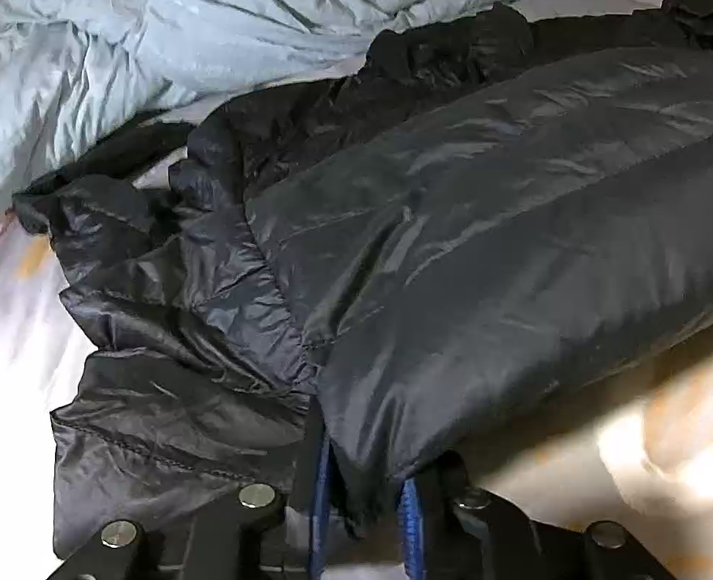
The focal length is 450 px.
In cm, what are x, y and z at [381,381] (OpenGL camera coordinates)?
(0.6, -2.1, -9.9)

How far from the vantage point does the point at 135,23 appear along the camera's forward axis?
484 millimetres

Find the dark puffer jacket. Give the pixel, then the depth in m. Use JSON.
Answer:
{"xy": [541, 216], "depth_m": 0.099}

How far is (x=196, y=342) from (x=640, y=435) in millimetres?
158

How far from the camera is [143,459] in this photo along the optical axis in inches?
5.02

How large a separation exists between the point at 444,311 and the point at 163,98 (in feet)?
2.10

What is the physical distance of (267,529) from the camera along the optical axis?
0.07 m

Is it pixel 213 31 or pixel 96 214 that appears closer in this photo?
pixel 96 214

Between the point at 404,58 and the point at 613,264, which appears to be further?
the point at 404,58

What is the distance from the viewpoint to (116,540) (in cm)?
6.3

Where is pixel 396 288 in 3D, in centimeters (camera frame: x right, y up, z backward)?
(1.0, 0.0, -11.4)

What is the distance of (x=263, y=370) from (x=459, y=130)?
10.9cm

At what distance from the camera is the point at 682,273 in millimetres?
80

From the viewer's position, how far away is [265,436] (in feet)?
0.44

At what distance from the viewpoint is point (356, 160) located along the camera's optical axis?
0.16 metres

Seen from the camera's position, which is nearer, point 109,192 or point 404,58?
point 109,192

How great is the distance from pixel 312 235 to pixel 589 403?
0.11 m

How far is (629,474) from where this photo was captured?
111mm
